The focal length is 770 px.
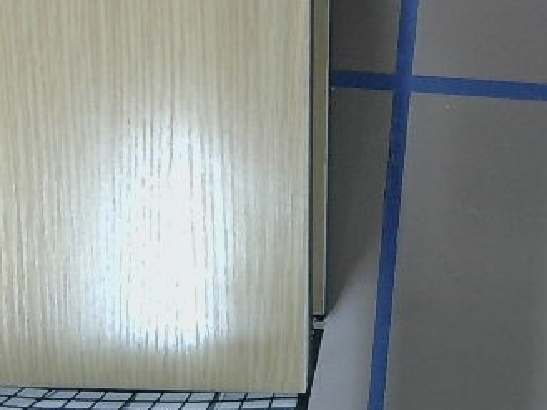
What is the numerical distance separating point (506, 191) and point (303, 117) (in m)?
0.138

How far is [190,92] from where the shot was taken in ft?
1.364

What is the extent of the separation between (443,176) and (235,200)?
132 millimetres

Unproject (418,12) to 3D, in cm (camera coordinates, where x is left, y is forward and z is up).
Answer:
(-8.6, 46.1, 11.5)

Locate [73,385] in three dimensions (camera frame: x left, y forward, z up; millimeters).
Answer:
(110, 433, -101)

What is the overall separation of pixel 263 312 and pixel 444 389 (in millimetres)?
132

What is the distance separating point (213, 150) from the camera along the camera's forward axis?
0.419 metres

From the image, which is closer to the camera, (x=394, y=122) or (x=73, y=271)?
(x=73, y=271)

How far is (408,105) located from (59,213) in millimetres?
209

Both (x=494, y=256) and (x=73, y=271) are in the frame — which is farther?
(x=494, y=256)

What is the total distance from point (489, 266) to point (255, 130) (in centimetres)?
16.8

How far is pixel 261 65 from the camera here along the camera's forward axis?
419mm

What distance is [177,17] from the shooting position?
1.355 feet

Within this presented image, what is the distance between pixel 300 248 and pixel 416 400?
0.133 meters

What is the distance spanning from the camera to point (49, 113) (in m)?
0.420

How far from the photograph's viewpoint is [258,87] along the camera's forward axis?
0.419 meters

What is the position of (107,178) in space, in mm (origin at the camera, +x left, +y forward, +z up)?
(87, 418, 14)

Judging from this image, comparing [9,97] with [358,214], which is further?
[358,214]

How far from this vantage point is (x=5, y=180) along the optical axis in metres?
0.426

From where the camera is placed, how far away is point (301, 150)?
0.423 metres

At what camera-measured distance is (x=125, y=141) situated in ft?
1.366
